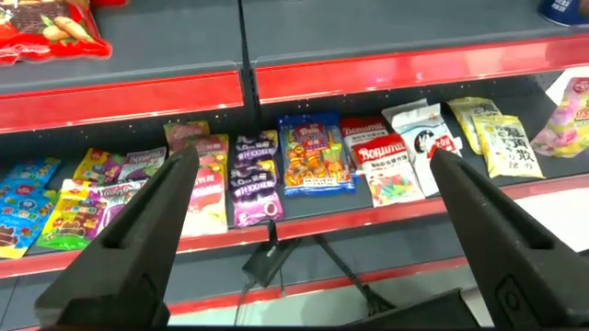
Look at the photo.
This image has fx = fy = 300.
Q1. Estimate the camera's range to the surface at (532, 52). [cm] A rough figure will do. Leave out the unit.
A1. 35

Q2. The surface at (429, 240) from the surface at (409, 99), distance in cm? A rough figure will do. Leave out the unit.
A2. 50

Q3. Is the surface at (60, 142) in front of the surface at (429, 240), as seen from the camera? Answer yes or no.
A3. Yes.

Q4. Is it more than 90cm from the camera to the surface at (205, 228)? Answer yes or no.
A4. No.

